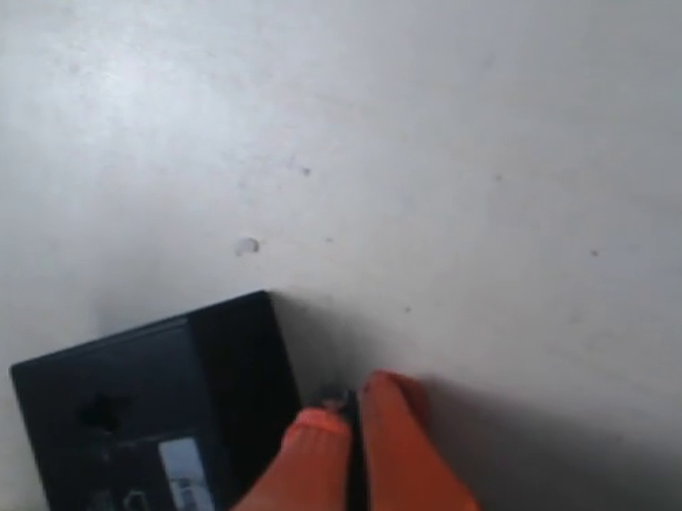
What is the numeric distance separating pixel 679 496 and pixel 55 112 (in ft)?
0.485

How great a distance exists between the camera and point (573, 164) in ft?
0.337

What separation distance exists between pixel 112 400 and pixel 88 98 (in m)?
0.070

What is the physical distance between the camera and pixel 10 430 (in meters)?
0.186

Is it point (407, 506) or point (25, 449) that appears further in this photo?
point (25, 449)

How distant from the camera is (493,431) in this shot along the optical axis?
115mm

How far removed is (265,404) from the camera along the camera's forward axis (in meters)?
0.124

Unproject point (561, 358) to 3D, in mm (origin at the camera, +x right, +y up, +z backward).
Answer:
(35, -17, -108)

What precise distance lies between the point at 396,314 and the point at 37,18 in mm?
109

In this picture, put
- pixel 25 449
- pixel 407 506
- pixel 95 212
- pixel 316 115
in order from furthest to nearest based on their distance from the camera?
pixel 25 449 > pixel 95 212 > pixel 316 115 > pixel 407 506

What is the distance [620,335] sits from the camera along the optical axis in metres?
0.103

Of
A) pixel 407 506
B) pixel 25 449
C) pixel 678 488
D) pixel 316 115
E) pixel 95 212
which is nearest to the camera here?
pixel 407 506

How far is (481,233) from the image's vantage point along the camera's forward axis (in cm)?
11.2

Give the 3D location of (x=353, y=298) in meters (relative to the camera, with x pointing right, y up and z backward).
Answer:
(0.002, -0.008, -0.126)

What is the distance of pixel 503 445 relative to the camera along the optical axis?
0.377 feet

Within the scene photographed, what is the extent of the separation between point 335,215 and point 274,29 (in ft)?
0.119

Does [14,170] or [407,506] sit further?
[14,170]

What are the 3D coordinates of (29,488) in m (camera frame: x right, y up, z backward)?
(-0.083, -0.062, -0.186)

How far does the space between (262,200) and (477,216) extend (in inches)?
1.73

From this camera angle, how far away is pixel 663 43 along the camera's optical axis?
0.310 ft

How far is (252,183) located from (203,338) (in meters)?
0.034

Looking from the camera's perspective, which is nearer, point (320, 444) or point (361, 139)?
point (320, 444)

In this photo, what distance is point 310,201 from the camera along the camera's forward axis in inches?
5.03
